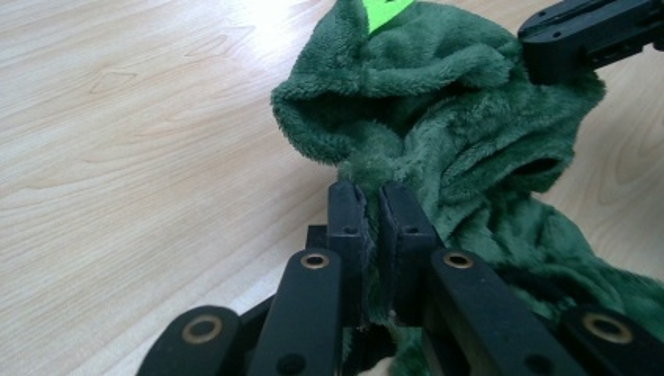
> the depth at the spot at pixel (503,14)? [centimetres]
32.7
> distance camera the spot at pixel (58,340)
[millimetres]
157
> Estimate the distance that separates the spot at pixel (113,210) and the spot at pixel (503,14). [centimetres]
36.8
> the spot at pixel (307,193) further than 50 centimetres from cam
no
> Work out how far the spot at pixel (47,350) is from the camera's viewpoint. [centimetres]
15.5
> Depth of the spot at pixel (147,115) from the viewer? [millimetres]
224
